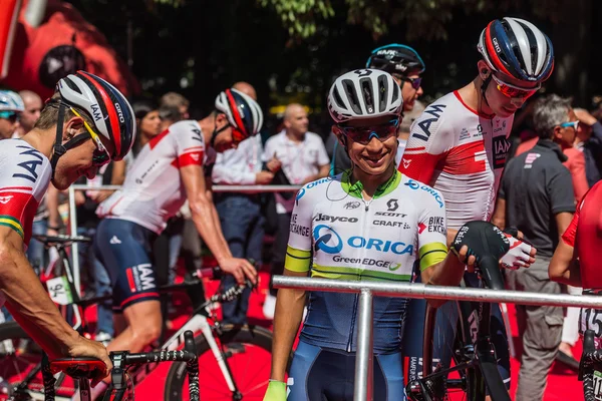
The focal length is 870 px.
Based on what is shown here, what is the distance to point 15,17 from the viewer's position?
573 cm

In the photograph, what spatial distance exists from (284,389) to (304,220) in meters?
0.69

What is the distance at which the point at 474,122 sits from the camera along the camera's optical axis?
428cm

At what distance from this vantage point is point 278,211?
9.60 m

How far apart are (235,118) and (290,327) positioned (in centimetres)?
290

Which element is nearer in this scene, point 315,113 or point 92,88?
point 92,88

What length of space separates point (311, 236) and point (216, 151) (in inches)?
115

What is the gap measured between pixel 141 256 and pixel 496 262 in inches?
132

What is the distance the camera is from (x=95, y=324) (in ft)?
27.8

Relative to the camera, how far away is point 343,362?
11.1 feet

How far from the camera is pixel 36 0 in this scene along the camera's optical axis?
9617 mm

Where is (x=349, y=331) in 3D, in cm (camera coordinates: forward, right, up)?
(340, 19, -51)

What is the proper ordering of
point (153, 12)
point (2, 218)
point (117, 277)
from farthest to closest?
point (153, 12), point (117, 277), point (2, 218)

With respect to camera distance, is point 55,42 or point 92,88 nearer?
point 92,88

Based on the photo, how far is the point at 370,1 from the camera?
1170 centimetres

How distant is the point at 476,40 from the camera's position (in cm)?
1395

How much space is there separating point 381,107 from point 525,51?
3.06ft

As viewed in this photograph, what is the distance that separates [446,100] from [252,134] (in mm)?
2208

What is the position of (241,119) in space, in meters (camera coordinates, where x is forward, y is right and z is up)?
(6.14, -0.42, 0.57)

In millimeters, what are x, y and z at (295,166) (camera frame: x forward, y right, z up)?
(9781, -62, 378)

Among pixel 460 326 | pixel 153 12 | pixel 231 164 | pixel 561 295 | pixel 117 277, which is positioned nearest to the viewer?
pixel 561 295

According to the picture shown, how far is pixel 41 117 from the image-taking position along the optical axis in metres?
3.77
